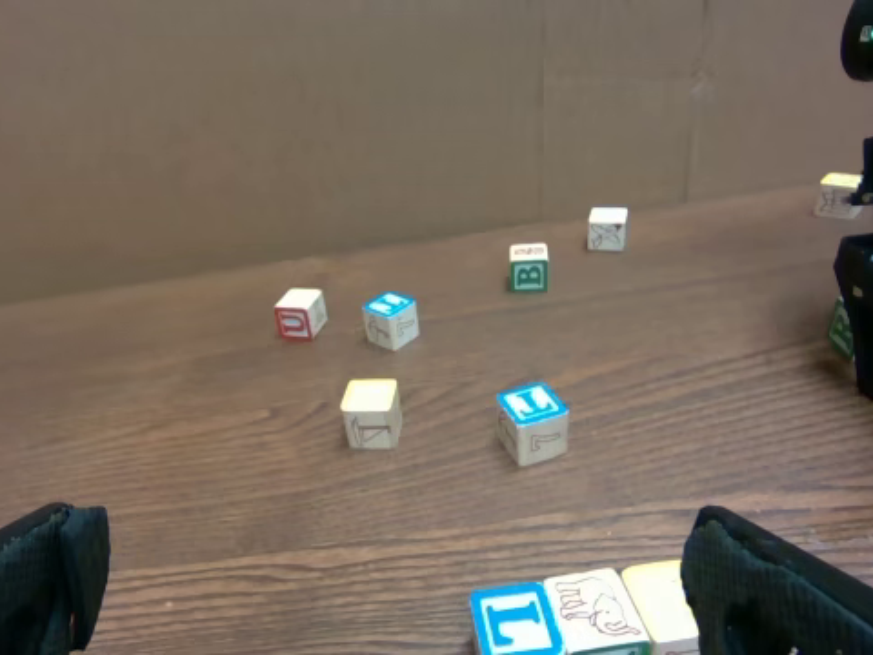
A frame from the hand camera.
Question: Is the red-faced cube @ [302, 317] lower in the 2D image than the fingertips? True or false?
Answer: False.

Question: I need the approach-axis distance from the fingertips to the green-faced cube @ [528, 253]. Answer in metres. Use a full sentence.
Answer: Ignoring sideways offset, the green-faced cube @ [528, 253] is ahead of the fingertips along the gripper's axis by 0.381 m.

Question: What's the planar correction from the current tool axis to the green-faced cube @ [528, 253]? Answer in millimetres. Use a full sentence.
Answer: Aligning the claw with the green-faced cube @ [528, 253] in the gripper's own frame takes 125 mm to the right and 82 mm down.

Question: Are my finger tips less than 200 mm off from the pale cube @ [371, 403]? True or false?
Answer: false

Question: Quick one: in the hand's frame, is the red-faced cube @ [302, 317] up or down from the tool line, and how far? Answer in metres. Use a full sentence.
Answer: The up/down move of the end effector in its own frame that lines it up with the red-faced cube @ [302, 317] is 0.122 m down.

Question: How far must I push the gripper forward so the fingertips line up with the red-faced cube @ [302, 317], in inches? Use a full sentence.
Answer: Depth-wise, along the approach, the red-faced cube @ [302, 317] lies in front of the fingers by 13.6 in.

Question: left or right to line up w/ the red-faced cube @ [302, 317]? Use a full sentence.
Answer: To center on the red-faced cube @ [302, 317], the arm must translate left.

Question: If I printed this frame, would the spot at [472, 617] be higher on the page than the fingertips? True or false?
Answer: False.

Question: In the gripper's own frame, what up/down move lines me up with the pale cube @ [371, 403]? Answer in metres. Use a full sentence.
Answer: For the arm to point straight at the pale cube @ [371, 403], its up/down shift in gripper coordinates is 0.115 m down.

